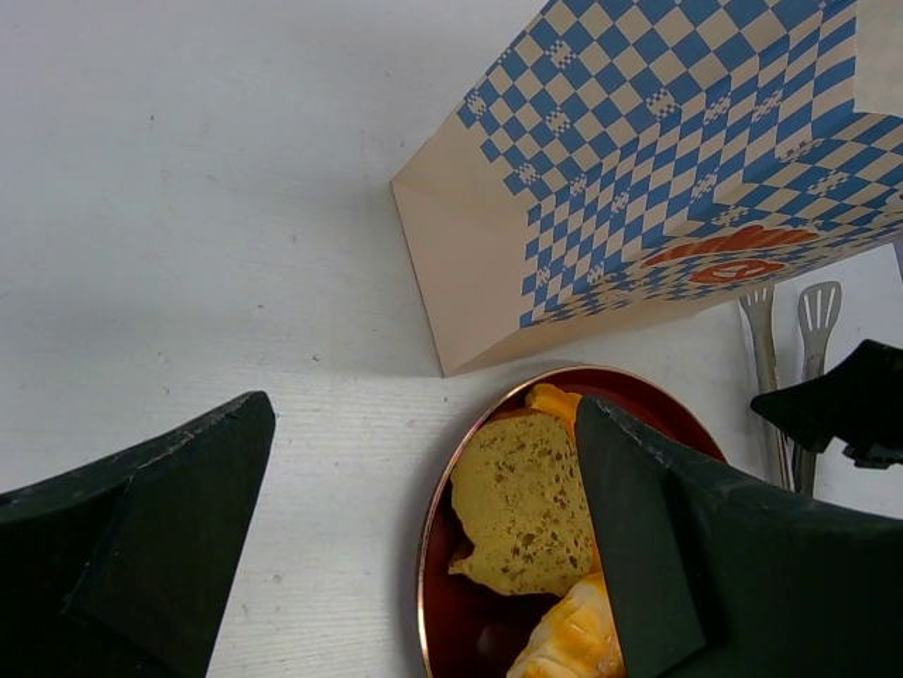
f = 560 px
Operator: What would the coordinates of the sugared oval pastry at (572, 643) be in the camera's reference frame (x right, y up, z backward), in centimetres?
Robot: (6.7, -15.2, -27.9)
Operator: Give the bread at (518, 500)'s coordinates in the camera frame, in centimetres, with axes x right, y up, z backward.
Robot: (4.9, -9.8, -34.6)
